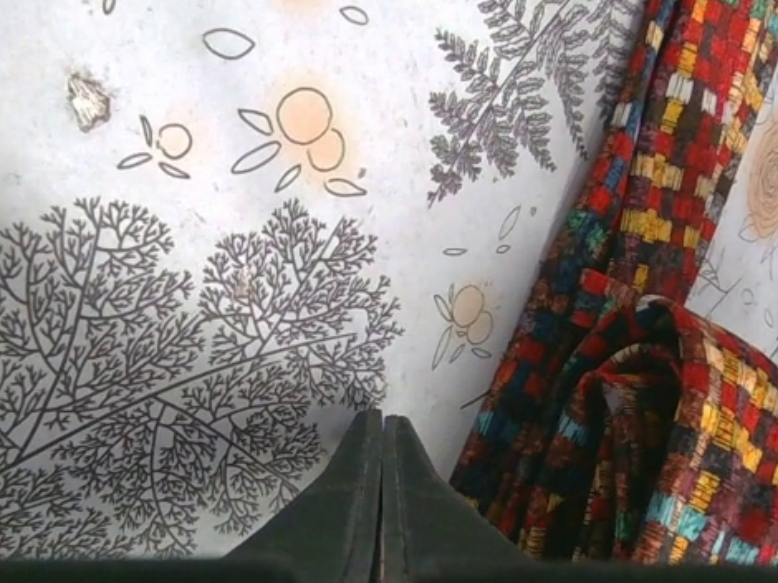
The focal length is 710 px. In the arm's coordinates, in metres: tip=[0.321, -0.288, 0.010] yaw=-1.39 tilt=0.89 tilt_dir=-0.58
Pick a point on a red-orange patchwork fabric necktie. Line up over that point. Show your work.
Red-orange patchwork fabric necktie: at (638, 452)
Going straight down, the gripper lands at: (370, 419)
Offset right in the image: about 0.042 m
Offset up in the image: about -0.007 m
Image right, in the arm's axes = (cos(yaw), sin(yaw)) = (cos(-1.39), sin(-1.39)) = (0.180, -0.984)
Image up, in the arm's axes = (-sin(yaw), cos(yaw)) = (0.984, 0.180)
Move = offset right * image right + offset up * image up = 0.042 * (0.180, -0.984) + (-0.007) * (0.984, 0.180) = (0.001, -0.043) m
New position = tip + move = (0.321, -0.288) + (0.001, -0.043) = (0.322, -0.331) m
Distance to move = sqrt(0.001^2 + (-0.043)^2) = 0.043 m
Lined up before moving (within 0.02 m)? 0.043 >= 0.02, so no
